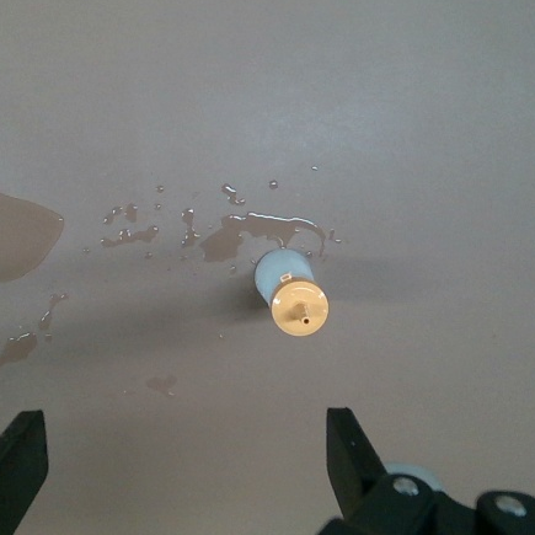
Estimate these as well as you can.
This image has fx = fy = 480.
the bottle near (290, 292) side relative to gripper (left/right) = Right
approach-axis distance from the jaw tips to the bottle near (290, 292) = 11 in
